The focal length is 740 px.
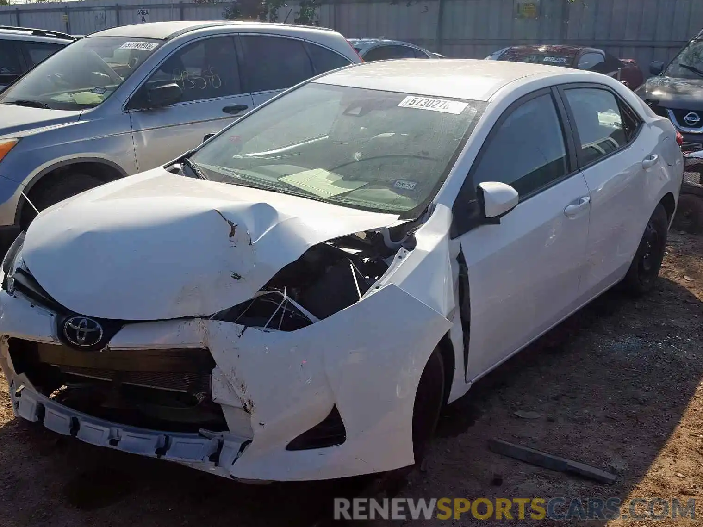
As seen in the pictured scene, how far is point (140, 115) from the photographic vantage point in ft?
18.9

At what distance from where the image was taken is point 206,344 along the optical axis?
8.53 ft

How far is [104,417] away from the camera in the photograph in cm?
284

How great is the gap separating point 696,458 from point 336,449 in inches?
74.0

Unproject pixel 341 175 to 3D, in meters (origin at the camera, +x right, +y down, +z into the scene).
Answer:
(-0.05, -0.43, 3.58)

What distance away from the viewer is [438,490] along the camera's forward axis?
3.14 metres

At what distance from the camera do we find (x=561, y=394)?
402 cm

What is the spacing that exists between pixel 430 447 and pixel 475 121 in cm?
155

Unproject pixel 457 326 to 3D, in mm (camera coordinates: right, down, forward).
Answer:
(450, 268, 3153)

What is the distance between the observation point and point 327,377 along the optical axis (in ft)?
8.38

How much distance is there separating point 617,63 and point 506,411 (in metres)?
11.6

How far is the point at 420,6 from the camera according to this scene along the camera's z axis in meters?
19.6

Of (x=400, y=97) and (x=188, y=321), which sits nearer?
(x=188, y=321)

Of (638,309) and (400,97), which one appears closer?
(400,97)

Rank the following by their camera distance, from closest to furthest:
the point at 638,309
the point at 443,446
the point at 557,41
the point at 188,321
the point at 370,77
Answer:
1. the point at 188,321
2. the point at 443,446
3. the point at 370,77
4. the point at 638,309
5. the point at 557,41

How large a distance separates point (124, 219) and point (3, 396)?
1.41 metres

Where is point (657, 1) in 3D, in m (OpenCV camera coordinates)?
(6.91, -5.92, 16.73)

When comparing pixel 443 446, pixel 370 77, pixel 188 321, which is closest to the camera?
pixel 188 321

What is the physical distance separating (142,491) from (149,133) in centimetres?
343

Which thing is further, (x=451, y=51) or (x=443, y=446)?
(x=451, y=51)

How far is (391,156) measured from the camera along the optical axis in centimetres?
359

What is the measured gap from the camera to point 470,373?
11.1 feet

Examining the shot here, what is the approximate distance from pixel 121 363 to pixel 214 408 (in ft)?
1.26
